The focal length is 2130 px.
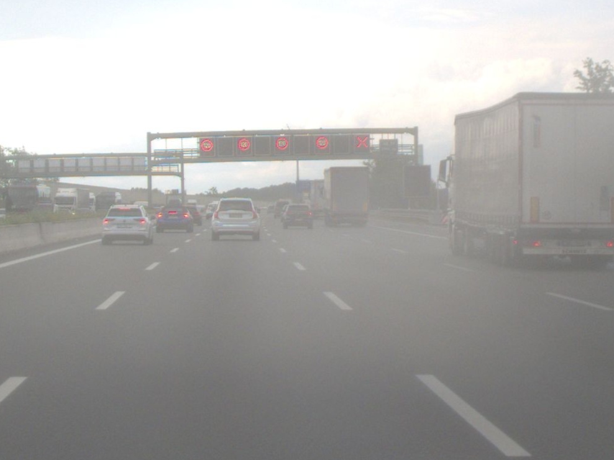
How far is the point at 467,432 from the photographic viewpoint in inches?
558

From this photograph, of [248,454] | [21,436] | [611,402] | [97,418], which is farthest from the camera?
[611,402]

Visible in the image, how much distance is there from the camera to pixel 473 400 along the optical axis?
16249 mm

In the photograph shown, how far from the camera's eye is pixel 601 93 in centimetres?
4685

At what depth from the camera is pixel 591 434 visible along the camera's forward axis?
46.0 feet

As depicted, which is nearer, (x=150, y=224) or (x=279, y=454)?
(x=279, y=454)

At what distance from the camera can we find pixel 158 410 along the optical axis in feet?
50.2

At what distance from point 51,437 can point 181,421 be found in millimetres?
1109

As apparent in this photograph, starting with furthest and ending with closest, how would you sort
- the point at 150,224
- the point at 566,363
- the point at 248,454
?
the point at 150,224
the point at 566,363
the point at 248,454

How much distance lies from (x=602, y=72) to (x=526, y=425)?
33.2 metres

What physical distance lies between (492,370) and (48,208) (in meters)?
57.2

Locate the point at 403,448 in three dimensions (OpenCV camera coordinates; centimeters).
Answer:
(59, 133, 1304)

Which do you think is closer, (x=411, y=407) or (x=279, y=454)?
(x=279, y=454)

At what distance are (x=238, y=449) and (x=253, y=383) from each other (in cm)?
487

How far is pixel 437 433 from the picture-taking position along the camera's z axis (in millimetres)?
13846

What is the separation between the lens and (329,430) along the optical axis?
46.6 feet

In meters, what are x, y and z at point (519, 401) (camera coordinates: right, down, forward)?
(1.60, 1.29, 16.12)

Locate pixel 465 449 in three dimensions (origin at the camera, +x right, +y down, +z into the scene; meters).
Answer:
(0.97, 1.33, 12.98)

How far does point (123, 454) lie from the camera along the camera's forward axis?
1269 cm

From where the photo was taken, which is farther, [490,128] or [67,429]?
[490,128]

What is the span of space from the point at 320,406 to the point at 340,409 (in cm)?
32

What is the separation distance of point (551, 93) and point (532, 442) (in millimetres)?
33880

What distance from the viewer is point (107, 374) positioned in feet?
61.2
